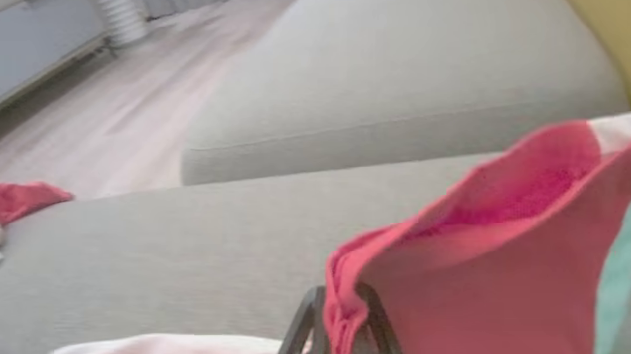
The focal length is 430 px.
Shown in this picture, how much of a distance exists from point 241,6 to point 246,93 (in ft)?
10.201

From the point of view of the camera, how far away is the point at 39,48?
2580 millimetres

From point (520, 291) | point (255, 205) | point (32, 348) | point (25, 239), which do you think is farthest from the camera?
point (25, 239)

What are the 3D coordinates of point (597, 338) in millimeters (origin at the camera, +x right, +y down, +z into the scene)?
(93, 52, 130)

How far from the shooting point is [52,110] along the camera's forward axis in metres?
2.462

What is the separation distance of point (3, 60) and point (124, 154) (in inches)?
49.20

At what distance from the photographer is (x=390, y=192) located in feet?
1.012

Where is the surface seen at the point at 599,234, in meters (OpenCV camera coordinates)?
(0.080, 0.016, 0.116)

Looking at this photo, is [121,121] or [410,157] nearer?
[410,157]

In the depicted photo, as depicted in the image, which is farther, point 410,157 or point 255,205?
point 410,157

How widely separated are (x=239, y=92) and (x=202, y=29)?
8.885ft

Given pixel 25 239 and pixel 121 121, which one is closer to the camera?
pixel 25 239

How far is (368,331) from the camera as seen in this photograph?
84mm

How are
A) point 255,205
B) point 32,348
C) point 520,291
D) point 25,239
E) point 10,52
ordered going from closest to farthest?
point 520,291 → point 32,348 → point 255,205 → point 25,239 → point 10,52

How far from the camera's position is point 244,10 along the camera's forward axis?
334.6cm

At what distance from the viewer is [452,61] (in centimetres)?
53.5

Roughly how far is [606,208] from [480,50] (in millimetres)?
473

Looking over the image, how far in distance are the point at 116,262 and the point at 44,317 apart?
0.197ft

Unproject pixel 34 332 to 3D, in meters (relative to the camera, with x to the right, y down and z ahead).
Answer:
(-0.186, 0.102, 0.276)

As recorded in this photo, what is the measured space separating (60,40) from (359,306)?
10.283 ft

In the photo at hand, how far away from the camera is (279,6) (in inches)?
123.08

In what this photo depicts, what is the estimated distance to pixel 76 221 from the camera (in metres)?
0.411

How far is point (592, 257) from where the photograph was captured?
0.380ft
